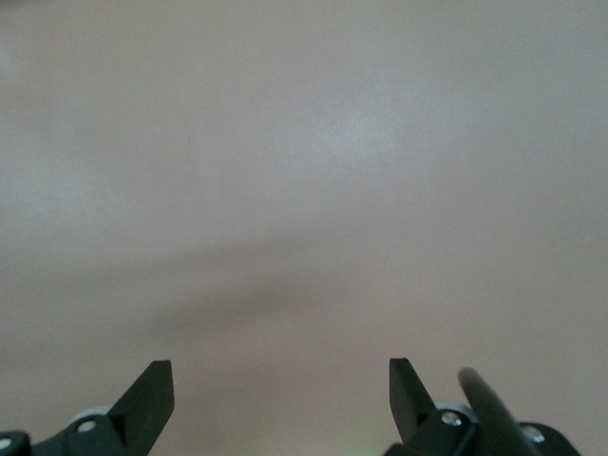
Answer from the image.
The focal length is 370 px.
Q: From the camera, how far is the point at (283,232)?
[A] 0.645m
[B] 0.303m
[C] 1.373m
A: [A]
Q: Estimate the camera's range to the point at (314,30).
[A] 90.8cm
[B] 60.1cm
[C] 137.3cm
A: [B]
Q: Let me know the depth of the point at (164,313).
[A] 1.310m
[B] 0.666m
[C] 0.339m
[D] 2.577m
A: [B]
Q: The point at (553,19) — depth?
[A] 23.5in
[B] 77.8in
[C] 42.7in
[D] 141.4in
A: [A]
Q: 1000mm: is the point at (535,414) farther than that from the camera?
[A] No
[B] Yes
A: [A]
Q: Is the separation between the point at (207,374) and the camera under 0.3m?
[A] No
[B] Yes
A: [A]
